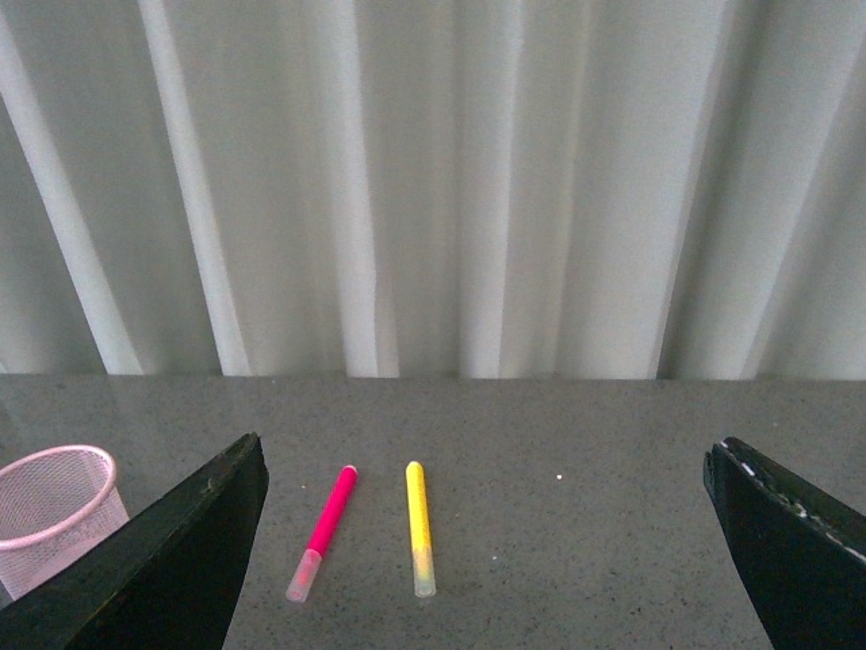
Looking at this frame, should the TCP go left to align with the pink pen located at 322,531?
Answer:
yes
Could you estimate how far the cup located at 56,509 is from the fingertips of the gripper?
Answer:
17.0 in
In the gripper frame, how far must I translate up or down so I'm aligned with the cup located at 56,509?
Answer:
9.7 in down
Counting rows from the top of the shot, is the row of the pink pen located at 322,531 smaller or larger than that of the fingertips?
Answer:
larger
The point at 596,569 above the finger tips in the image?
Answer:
no
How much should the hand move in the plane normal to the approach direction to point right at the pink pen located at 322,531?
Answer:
3.9 in left / 11.3 in down
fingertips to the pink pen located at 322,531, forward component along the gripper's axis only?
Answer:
8.6 in
